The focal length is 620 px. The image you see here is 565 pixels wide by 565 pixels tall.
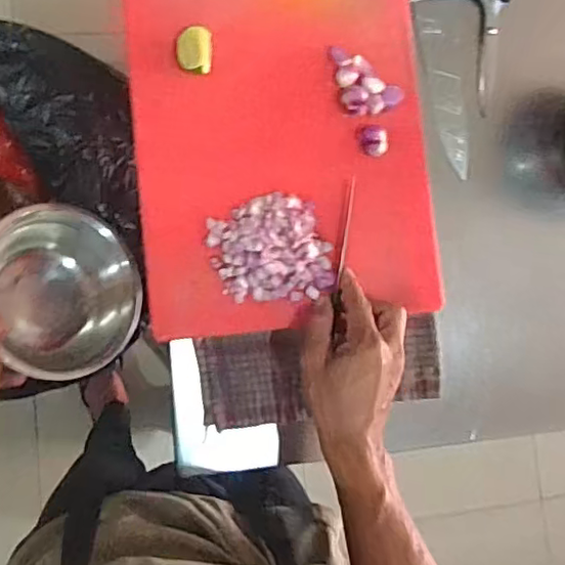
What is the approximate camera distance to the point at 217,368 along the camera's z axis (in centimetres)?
59.9

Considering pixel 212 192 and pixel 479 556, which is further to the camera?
pixel 479 556

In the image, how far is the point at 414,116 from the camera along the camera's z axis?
0.624 meters

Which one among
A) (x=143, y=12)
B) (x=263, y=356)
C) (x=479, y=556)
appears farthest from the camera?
(x=479, y=556)

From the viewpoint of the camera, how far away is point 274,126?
23.52 inches

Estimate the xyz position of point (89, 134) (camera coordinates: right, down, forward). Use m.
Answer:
(-0.259, -0.200, 0.782)

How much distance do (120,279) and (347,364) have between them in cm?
26.9

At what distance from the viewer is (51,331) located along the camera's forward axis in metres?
0.657

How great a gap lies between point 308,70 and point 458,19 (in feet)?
0.613

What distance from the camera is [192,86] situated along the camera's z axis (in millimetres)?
562

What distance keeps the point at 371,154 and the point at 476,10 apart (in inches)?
8.37

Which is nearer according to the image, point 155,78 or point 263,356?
point 155,78

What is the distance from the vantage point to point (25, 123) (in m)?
0.792

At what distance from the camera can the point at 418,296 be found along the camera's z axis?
64.1 centimetres

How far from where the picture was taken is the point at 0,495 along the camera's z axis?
1.292 meters

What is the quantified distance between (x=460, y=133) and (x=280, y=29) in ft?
0.723

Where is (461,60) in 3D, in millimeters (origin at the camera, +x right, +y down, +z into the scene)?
(184, -240, 670)

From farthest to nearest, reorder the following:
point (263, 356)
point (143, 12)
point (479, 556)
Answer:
point (479, 556) → point (263, 356) → point (143, 12)

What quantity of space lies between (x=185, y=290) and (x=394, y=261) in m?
0.205

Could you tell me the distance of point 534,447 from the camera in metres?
1.703

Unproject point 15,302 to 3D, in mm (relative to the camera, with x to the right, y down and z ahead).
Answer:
(-284, 18, 628)

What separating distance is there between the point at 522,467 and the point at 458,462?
0.198 m
